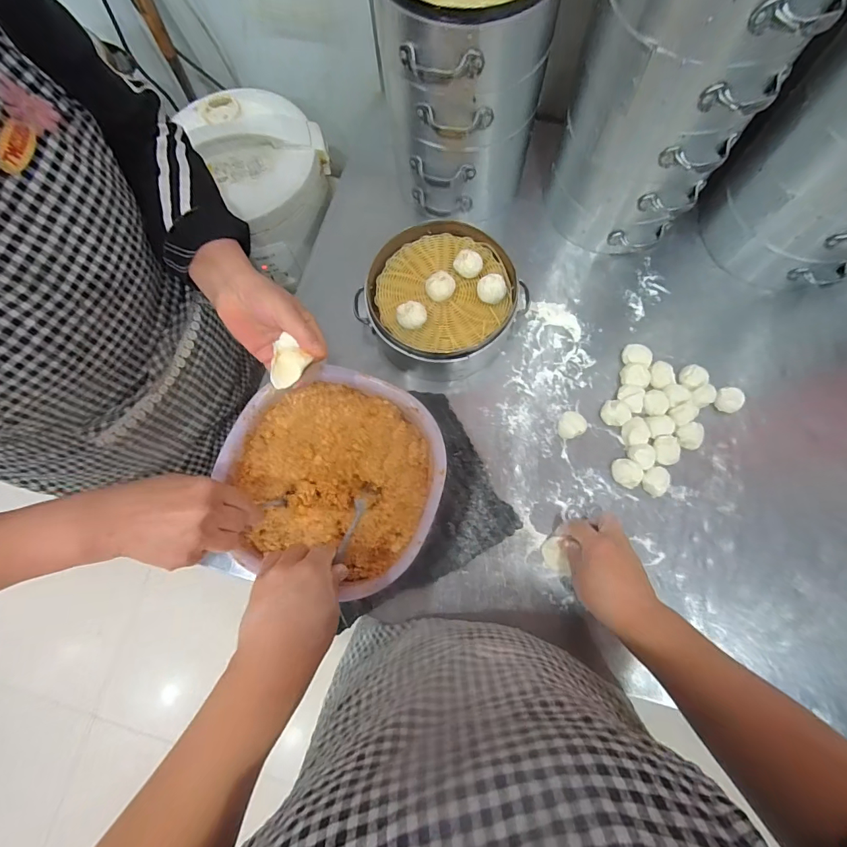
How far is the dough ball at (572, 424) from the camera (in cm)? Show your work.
Edge pixels: (557, 425), (587, 425)
Real size ~ 4.0 cm
Size in the image = 587 - 557 = 30 px
Focal length ~ 430 px
Depth = focal length * real size / size in the image = 430 * 4.0 / 30 = 57.3 cm
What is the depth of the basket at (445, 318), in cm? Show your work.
Edge pixels: (501, 246), (388, 359)
Real size ~ 20.9 cm
Size in the image = sqrt((501 - 388)**2 + (359 - 246)**2) = 160 px
Depth = focal length * real size / size in the image = 430 * 20.9 / 160 = 56.2 cm
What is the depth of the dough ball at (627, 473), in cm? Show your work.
Edge pixels: (611, 473), (643, 473)
Real size ~ 4.1 cm
Size in the image = 643 - 611 = 32 px
Depth = focal length * real size / size in the image = 430 * 4.1 / 32 = 55.1 cm
